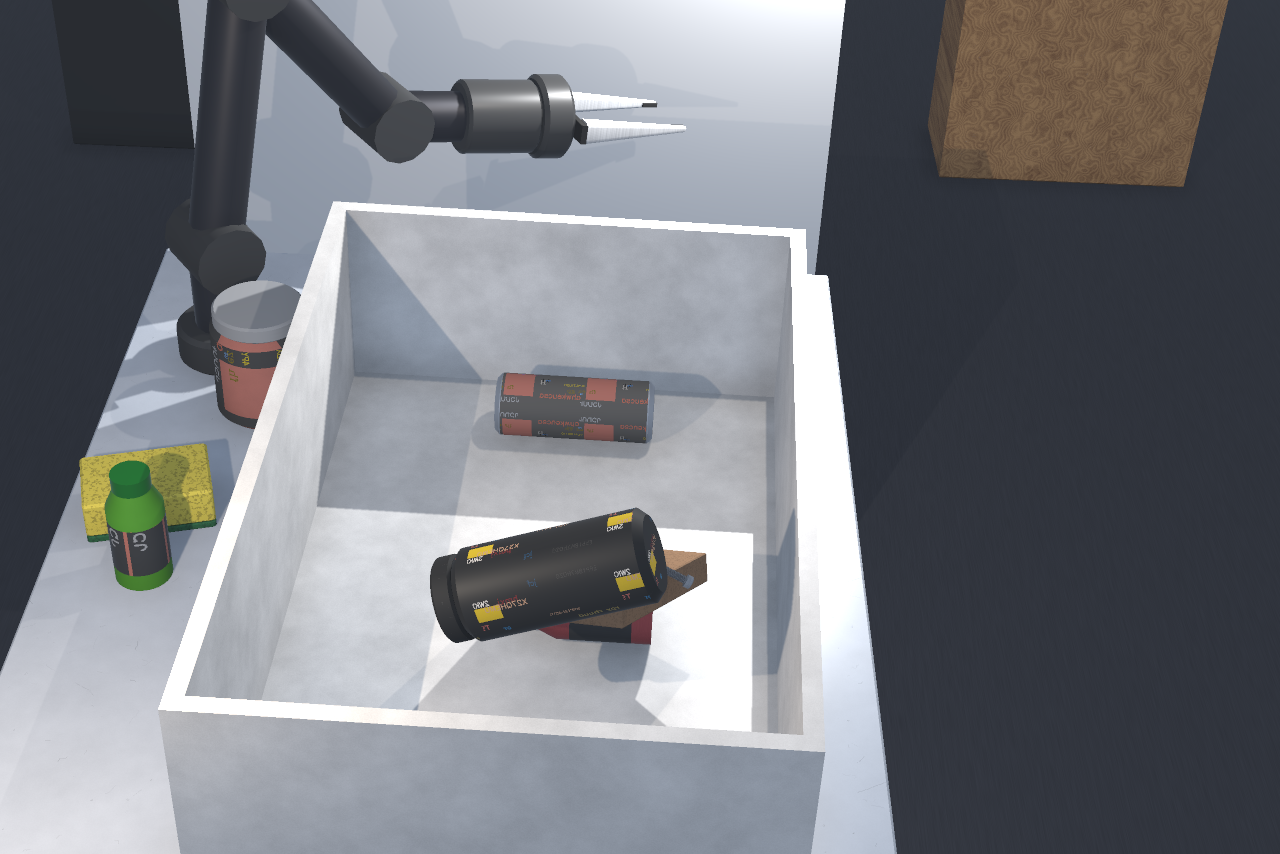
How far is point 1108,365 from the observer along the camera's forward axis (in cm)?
301.1

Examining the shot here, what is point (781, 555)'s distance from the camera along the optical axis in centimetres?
148.0

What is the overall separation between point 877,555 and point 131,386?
122.0 cm

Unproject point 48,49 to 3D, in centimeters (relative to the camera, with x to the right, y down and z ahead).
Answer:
(-113.7, -72.6, 372.0)

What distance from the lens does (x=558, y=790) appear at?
3.887ft

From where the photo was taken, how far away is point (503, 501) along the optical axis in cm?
159.1

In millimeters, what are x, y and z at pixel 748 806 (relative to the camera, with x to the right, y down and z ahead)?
(66, 232, 1185)

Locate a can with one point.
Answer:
(574, 407)

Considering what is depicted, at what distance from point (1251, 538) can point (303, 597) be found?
1632mm

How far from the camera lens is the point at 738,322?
1.68 m

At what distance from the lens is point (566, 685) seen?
56.07 inches

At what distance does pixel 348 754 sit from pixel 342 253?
571 millimetres

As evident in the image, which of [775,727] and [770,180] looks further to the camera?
[770,180]

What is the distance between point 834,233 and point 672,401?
163.9 centimetres

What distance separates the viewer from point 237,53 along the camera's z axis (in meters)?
1.57

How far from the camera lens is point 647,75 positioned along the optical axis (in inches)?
77.98

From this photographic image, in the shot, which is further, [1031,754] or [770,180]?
[1031,754]

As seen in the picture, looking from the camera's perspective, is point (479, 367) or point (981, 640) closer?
point (479, 367)
